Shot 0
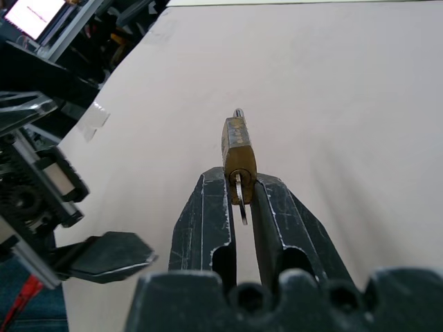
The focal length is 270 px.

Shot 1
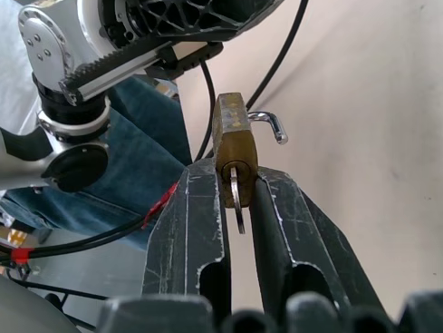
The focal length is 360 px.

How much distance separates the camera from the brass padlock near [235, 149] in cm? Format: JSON {"estimate_cm": 8.6}
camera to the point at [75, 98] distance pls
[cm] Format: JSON {"estimate_cm": 14.2}
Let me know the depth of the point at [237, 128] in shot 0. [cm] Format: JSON {"estimate_cm": 10.1}
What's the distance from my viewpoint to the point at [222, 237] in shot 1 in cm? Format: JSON {"estimate_cm": 6.5}
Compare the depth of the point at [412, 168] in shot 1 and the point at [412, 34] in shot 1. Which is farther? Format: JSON {"estimate": "point at [412, 34] in shot 1"}
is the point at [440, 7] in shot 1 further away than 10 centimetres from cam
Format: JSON {"estimate": true}
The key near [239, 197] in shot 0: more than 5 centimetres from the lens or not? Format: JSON {"estimate": true}
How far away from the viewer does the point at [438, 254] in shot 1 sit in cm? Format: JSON {"estimate_cm": 15.8}
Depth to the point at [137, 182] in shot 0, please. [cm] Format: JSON {"estimate_cm": 28.8}
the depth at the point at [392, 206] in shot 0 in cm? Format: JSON {"estimate_cm": 13.9}
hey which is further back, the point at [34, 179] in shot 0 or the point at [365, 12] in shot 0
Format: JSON {"estimate": "point at [365, 12] in shot 0"}
